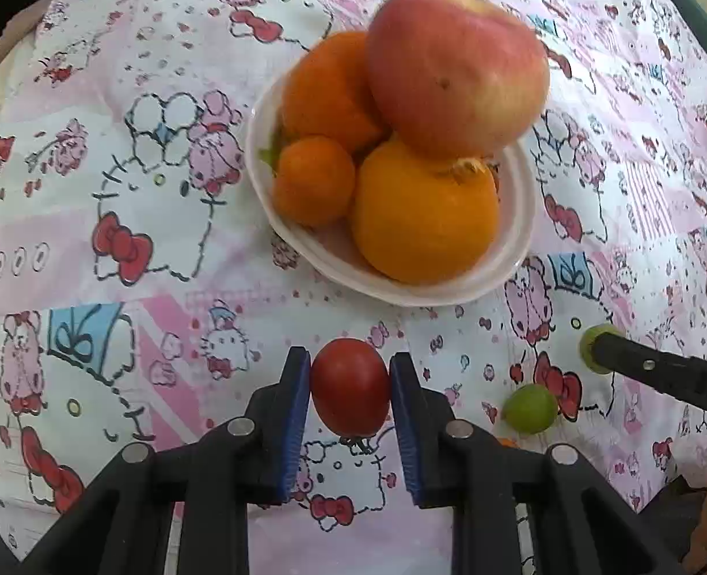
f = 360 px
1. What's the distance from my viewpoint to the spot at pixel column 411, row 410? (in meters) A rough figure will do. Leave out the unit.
0.09
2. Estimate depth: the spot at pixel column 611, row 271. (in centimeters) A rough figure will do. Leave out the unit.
25
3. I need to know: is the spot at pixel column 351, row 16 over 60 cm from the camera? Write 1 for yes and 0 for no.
0
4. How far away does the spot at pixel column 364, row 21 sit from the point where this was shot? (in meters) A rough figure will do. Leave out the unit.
0.26
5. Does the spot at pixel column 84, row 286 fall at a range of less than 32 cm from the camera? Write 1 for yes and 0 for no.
1
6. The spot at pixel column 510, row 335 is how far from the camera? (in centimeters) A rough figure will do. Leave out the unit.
22
